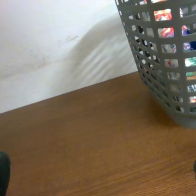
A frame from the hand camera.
Input: What's the left-right separation from the fingertips to the container at (173,111)?
[a] right 121 mm
[b] left 121 mm
Output: [a]
Input: If the hand keeps moving straight where it points, how far until the fingertips are level with the container at (173,111)?
[a] 151 mm
[b] 309 mm
[c] 216 mm
[d] 106 mm
Output: [c]
